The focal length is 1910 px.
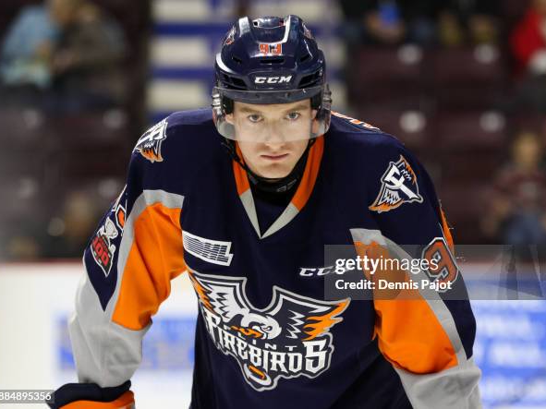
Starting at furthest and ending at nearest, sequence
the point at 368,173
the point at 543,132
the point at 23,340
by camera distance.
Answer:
the point at 543,132, the point at 23,340, the point at 368,173

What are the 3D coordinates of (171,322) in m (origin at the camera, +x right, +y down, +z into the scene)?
(-0.43, 0.50, 8.12)

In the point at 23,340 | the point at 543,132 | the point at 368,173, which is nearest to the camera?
the point at 368,173

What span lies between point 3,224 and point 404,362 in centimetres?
770

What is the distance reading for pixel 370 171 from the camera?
14.2 feet

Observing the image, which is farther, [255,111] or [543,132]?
[543,132]

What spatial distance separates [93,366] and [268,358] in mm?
468

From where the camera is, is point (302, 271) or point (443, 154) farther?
point (443, 154)

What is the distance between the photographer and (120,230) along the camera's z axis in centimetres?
477

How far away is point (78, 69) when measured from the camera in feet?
42.1

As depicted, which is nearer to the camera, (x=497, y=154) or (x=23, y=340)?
(x=23, y=340)

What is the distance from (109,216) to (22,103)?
26.3 ft

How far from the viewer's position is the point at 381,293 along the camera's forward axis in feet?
14.6

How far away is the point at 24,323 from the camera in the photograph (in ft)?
27.2

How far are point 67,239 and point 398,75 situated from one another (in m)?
3.31

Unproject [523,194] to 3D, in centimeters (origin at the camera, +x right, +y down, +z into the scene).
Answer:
(151, -6, 1154)

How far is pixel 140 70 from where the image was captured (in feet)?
45.9

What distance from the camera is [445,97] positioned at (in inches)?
535

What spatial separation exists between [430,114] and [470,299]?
8.57 m

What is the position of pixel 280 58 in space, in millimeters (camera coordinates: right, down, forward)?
(17, -331, 4336)

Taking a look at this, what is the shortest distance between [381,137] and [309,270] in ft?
1.19

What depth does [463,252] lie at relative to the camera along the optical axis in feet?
15.9

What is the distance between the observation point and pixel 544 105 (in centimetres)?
1293
